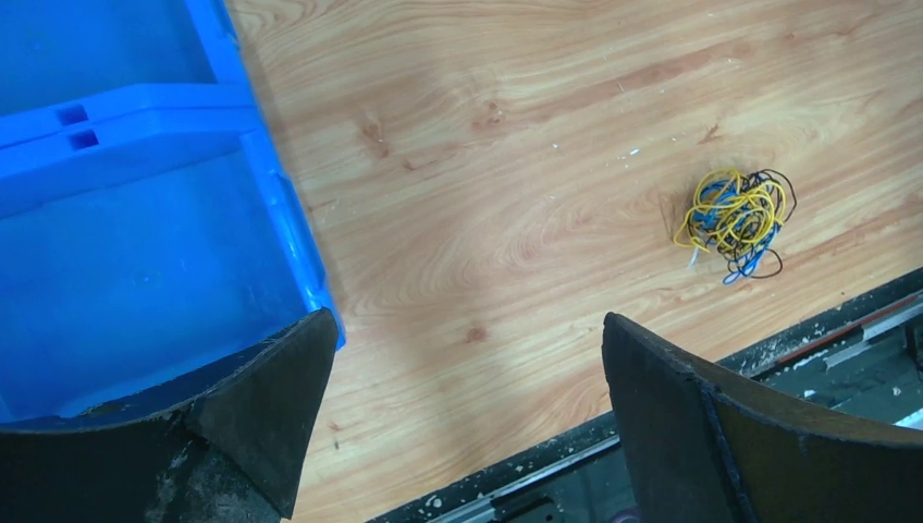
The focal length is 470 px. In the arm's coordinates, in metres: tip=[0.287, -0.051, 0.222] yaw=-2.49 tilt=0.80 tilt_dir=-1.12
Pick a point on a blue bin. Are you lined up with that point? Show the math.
Blue bin: at (161, 267)
Spot straight below the gripper: (409, 256)
Gap right in the picture ≈ -0.169 m
Gap up in the picture ≈ -0.006 m
Picture right, in the arm's axes = (cos(yaw), sin(yaw)) = (cos(-2.49), sin(-2.49)) = (-0.795, -0.606)
Picture up, in the arm's axes = (-sin(yaw), cos(yaw)) = (0.606, -0.795)
Move = gap right * picture right + gap up * picture up = -0.169 * (-0.795, -0.606) + (-0.006) * (0.606, -0.795) = (0.131, 0.107) m
Target = tip + move = (0.287, -0.051) + (0.131, 0.107) = (0.418, 0.056) m
Distance to move = sqrt(0.131^2 + 0.107^2) = 0.169 m
Lined up (within 0.02 m)? 0.169 >= 0.02, so no
